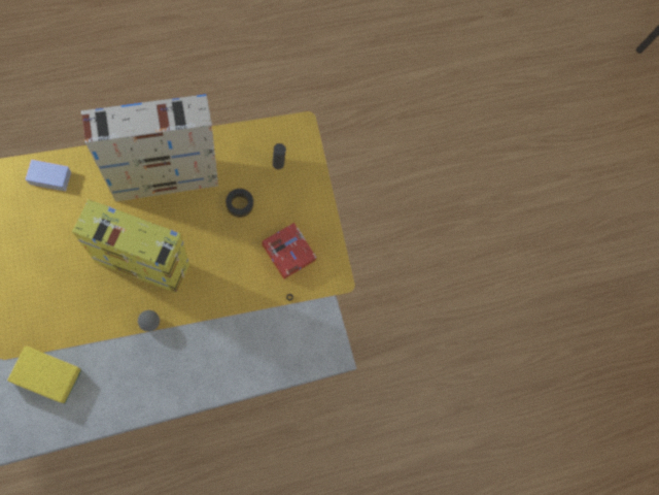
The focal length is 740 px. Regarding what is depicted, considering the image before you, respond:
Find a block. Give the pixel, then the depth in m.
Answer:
[48,175], 1.411 m

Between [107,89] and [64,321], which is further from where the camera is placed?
[107,89]

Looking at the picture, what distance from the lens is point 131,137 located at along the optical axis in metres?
1.189

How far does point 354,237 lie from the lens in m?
2.450

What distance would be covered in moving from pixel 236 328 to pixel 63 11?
5.574 feet

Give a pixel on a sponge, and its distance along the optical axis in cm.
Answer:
[44, 374], 130.5 cm

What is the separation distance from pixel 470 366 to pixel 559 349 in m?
0.311

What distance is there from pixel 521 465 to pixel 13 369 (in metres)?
1.595

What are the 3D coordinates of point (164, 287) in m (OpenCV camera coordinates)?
(-0.311, 0.075, 1.387)

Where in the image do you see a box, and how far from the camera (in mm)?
(152, 146), 1238 mm

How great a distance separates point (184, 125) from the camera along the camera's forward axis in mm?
1199

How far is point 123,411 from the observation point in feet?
4.369

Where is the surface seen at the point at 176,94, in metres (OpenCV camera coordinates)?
(-0.524, -0.524, 2.526)

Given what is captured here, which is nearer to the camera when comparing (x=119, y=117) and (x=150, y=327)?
(x=119, y=117)

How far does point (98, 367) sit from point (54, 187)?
35.9 cm

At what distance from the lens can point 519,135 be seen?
2621mm

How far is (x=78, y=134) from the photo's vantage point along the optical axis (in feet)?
8.034

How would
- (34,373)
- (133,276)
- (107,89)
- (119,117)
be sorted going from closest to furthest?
(119,117)
(34,373)
(133,276)
(107,89)

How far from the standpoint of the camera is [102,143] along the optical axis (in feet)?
3.900

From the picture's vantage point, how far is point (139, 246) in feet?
3.993
